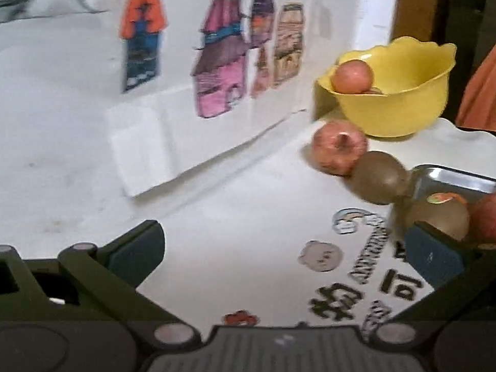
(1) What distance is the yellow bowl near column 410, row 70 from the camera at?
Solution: Approximately 62.6 centimeters.
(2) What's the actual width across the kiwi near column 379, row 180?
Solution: Just about 6.1 centimeters.
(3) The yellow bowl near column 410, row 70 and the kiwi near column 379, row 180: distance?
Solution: roughly 32.2 centimeters
